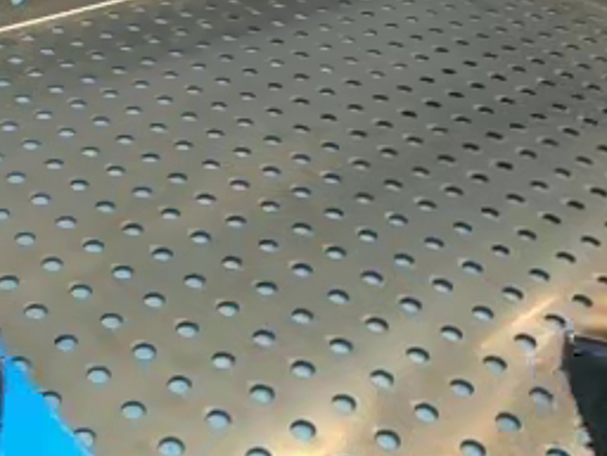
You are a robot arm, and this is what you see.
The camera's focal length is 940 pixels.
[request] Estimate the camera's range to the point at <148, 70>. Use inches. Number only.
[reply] 15
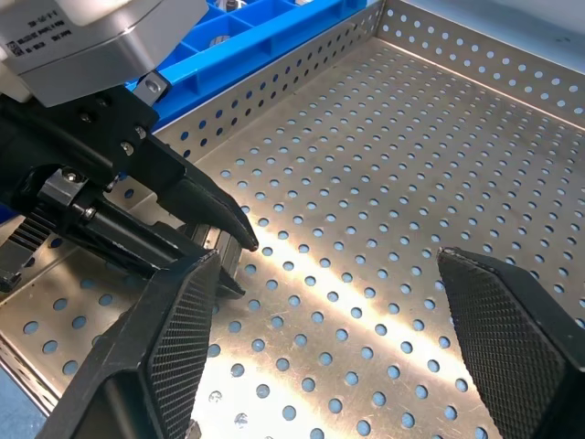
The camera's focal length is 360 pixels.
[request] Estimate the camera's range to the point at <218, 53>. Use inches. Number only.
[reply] 9
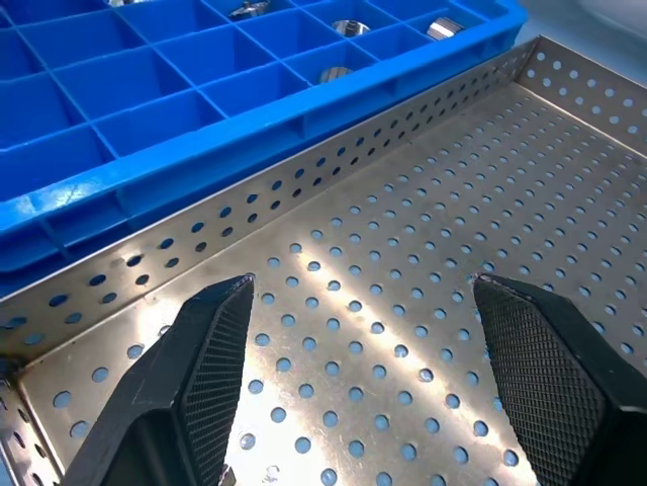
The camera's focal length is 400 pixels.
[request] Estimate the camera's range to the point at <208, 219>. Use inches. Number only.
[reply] 7
